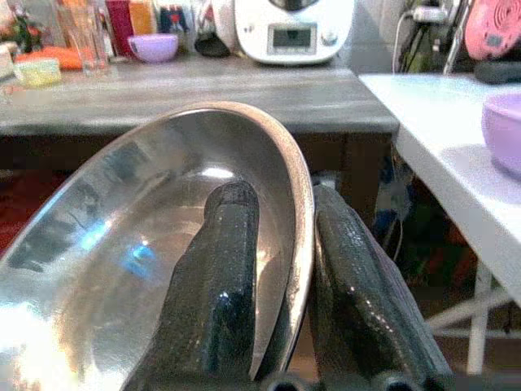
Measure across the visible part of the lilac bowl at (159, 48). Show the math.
Physical size ≈ 12.0 cm
Opposite edges: (131, 48), (177, 48)
Size in the image = 177 − 131 = 46 px
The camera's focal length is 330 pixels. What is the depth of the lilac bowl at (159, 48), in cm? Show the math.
Distance = focal length × physical size ÷ size in the image = 330 × 12.0 ÷ 46 = 86.1 cm
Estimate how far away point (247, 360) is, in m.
0.064
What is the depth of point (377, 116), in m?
0.479
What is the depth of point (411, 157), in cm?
41.7
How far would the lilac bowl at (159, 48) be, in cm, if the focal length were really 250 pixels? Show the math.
Distance = focal length × physical size ÷ size in the image = 250 × 12.0 ÷ 46 = 65.2 cm
